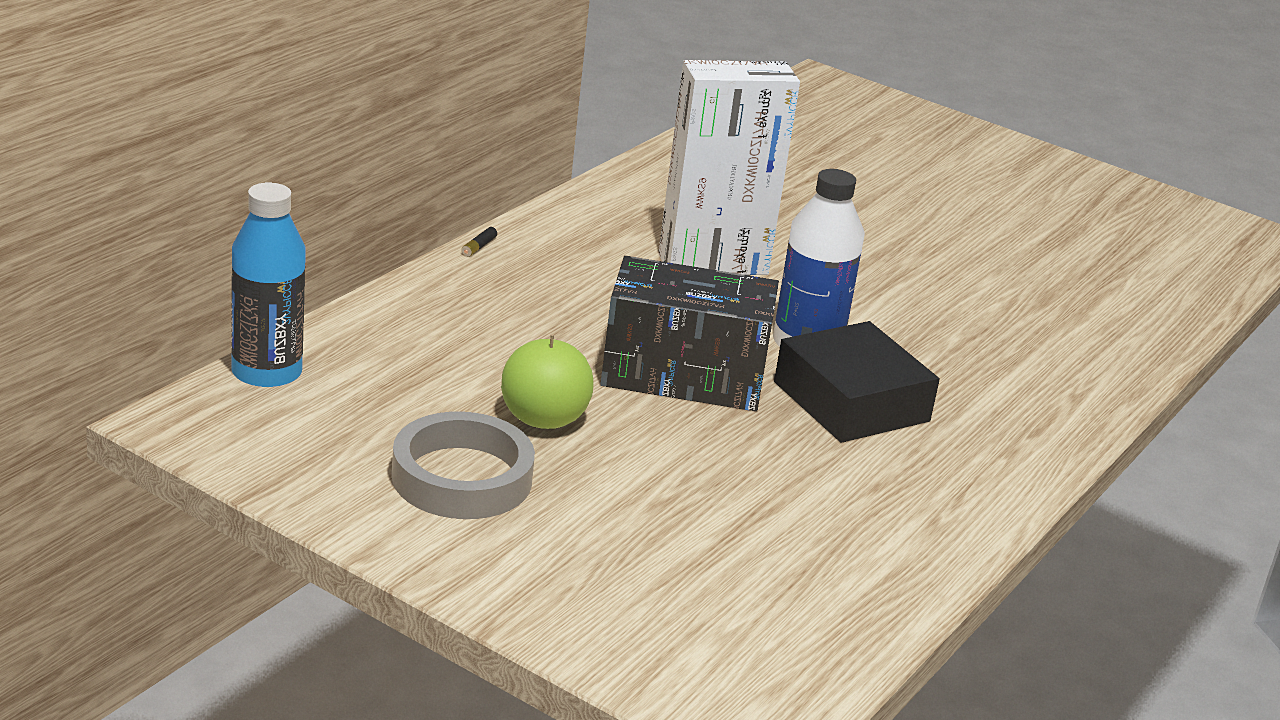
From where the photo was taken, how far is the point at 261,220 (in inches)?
55.27

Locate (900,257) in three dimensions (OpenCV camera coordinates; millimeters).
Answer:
(232, -91, 1757)

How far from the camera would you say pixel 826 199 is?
153.3 centimetres

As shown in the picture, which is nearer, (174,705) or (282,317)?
(282,317)

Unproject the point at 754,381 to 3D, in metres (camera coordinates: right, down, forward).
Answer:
(0.087, 0.016, 1.492)

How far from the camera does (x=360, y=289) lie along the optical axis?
1600mm

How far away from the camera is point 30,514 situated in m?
1.83

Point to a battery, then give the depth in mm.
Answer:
(479, 241), 1675 mm

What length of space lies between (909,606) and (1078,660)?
105.3 cm

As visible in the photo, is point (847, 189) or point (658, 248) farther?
point (658, 248)

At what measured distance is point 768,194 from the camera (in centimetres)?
165.8

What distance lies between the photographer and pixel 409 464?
1.35 metres

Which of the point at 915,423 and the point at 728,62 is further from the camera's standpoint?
the point at 728,62

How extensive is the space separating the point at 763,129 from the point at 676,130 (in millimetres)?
74

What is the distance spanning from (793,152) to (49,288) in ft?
2.33

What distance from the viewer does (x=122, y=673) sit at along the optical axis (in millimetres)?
2033

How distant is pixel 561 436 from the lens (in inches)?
56.95

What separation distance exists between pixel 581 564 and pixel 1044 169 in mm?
844
